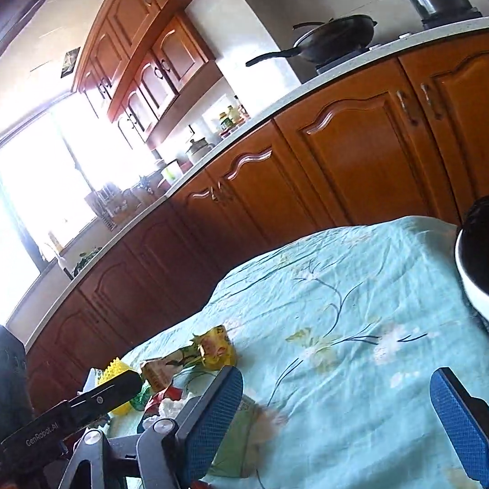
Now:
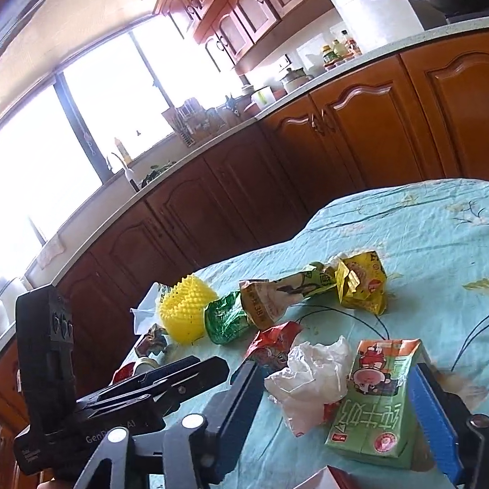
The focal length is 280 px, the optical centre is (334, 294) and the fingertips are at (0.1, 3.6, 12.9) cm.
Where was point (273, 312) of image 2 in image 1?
[166, 381]
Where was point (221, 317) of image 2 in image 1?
[138, 390]
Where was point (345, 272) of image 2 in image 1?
[199, 346]
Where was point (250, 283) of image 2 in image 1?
[146, 362]
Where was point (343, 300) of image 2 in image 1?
[205, 366]
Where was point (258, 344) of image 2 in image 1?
[150, 405]
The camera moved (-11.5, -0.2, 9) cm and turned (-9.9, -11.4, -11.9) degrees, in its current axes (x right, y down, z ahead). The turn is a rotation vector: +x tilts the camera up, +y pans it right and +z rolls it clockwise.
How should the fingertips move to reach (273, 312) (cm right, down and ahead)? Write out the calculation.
Same point in image 1: (166, 381)
Lens distortion: too large to triangulate
Depth by eye ≈ 28.4 cm
Right of the camera = (x − centre x) × depth ÷ focal length = (273 − 334) × 28.4 ÷ 280 = -6.2 cm
Down from the camera = (y − centre y) × depth ÷ focal length = (312 − 294) × 28.4 ÷ 280 = 1.8 cm
Offset = (right, down, depth) − fingertips = (-6.2, 1.8, 28.4) − (0.1, 3.6, 12.9) = (-6.3, -1.8, 15.5) cm
If I closed now, would that point be between the fingertips? no
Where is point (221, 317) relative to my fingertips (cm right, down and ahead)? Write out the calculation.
Same point in image 1: (138, 390)
Lens distortion: too large to triangulate
Depth by eye ≈ 33.6 cm
Right of the camera ≈ -14.4 cm
Down from the camera ≈ 3.0 cm
Offset = (right, down, depth) − fingertips = (-14.4, 3.0, 33.6) − (0.1, 3.6, 12.9) = (-14.5, -0.6, 20.7) cm
If I closed now, would that point be between the fingertips? no
